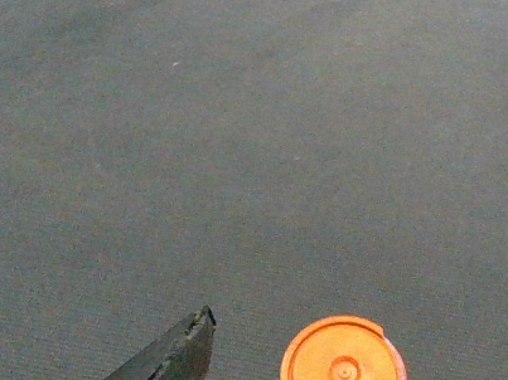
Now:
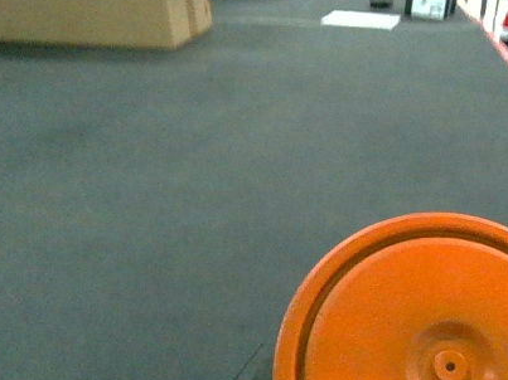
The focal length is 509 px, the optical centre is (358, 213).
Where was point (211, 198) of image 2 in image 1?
[277, 161]
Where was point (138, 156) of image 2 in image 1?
[175, 73]
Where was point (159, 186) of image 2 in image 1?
[202, 131]
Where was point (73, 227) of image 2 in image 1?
[73, 197]
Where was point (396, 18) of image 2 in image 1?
out of view
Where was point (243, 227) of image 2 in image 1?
[326, 225]
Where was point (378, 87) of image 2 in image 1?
out of view
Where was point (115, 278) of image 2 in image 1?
[125, 314]
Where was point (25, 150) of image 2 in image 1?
[24, 47]
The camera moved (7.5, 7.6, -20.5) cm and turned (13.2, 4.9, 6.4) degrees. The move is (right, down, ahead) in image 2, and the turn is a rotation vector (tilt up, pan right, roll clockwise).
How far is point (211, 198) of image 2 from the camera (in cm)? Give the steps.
Match in image 1: (277, 161)
Lens distortion: small
With the camera's turn undone = (277, 161) rotated by (-13.2, -4.9, -6.4) degrees = (232, 291)
Parallax in y = 291 - 198 = 93 px
Pixels from centre = 291 - 213 = 78 px
Depth = (focal length * move down - pixels from centre * move ahead) / parallax = (509 * 7.6 - 78 * (-20.5)) / 93 = (3868.4 - (-1599)) / 93 = 5467.4 / 93 = 58.8 cm
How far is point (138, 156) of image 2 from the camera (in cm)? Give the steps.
Match in image 1: (175, 73)
Lens distortion: small
With the camera's turn undone = (175, 73) rotated by (-13.2, -4.9, -6.4) degrees = (123, 214)
Parallax in y = 214 - 156 = 58 px
Pixels from centre = 214 - 213 = 1 px
Depth = (focal length * move down - pixels from centre * move ahead) / parallax = (509 * 7.6 - 1 * (-20.5)) / 58 = (3868.4 - (-20.5)) / 58 = 3888.9 / 58 = 67.0 cm
